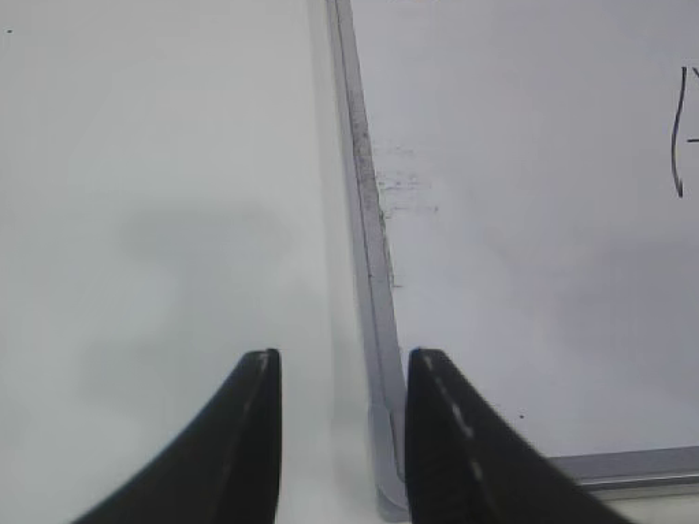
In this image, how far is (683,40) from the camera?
474 mm

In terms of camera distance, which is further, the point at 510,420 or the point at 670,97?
the point at 670,97

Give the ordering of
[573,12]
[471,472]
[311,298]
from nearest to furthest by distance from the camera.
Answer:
[471,472], [311,298], [573,12]

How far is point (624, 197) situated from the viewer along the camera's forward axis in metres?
0.393

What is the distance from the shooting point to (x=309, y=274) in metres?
0.368

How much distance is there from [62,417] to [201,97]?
230mm

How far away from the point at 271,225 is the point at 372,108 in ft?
0.374

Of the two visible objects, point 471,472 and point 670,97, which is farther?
point 670,97

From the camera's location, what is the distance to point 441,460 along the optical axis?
9.2cm

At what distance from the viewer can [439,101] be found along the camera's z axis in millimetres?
444

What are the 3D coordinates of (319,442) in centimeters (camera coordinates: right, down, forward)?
(-1.4, 8.2, 31.4)

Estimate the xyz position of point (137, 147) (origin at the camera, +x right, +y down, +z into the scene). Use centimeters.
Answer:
(-13.7, -7.4, 42.7)

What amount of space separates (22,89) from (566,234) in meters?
0.374

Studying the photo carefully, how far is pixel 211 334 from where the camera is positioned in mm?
348

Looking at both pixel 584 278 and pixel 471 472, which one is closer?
pixel 471 472

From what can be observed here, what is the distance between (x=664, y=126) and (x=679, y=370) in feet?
0.561

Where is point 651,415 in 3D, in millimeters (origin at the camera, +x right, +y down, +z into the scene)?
(137, 69, 317)

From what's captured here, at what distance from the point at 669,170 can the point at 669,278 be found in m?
0.080

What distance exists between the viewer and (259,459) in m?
0.093

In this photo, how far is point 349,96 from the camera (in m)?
0.450

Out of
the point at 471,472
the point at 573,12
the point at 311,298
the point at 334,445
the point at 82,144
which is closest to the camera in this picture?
the point at 471,472

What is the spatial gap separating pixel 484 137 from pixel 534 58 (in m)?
0.089

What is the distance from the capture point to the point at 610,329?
0.344 meters
